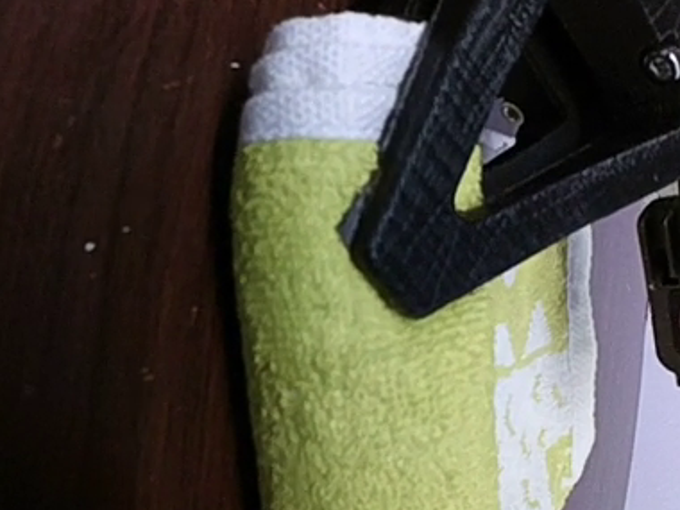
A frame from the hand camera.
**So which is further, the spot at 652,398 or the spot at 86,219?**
The spot at 652,398

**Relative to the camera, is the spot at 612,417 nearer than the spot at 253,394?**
No

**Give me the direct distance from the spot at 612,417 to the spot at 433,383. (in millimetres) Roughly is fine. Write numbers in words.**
Three hundred seventy-two millimetres

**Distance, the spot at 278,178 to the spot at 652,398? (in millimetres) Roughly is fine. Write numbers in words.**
Five hundred seventy-nine millimetres

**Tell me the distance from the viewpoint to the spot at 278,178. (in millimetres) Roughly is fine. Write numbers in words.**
Eighty-two millimetres

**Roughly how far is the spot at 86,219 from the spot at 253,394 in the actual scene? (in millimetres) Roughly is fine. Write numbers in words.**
Thirty-seven millimetres

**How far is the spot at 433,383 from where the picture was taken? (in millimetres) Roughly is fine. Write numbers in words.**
Ninety-two millimetres

